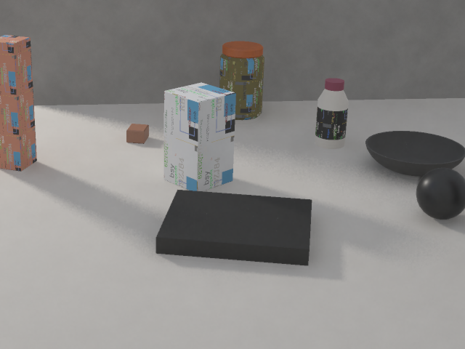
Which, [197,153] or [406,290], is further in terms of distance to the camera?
[197,153]

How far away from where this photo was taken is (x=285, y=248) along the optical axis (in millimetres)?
941

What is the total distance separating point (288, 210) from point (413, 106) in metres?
0.611

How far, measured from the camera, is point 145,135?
1317 millimetres

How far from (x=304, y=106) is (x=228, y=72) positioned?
18.9 cm

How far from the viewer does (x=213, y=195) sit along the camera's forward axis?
107.3 cm

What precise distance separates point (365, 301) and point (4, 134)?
1.890 feet

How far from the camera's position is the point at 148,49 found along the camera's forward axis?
1.533m

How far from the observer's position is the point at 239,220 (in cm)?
100.3

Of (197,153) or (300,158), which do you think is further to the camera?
(300,158)

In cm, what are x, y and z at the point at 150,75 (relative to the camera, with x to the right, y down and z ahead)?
(-15.2, -18.4, 155.2)

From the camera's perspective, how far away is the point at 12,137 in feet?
3.835

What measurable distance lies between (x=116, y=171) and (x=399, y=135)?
44.4 cm

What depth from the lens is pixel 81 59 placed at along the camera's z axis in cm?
151.9

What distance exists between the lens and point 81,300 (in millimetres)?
858

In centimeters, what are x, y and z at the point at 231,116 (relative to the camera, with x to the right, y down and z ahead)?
(-0.1, -7.9, 113.8)

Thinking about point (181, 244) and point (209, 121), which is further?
point (209, 121)
